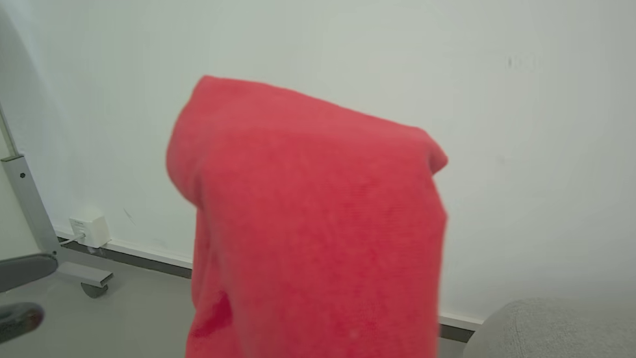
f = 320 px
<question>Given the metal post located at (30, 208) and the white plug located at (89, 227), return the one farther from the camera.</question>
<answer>The white plug.</answer>
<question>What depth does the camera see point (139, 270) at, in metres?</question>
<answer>Roughly 0.963 metres.</answer>
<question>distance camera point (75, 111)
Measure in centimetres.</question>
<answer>Roughly 83.8 centimetres.</answer>
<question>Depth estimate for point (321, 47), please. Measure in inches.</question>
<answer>Roughly 22.8 inches.</answer>
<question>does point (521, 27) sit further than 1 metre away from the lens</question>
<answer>No.</answer>
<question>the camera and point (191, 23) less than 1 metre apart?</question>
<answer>Yes.</answer>
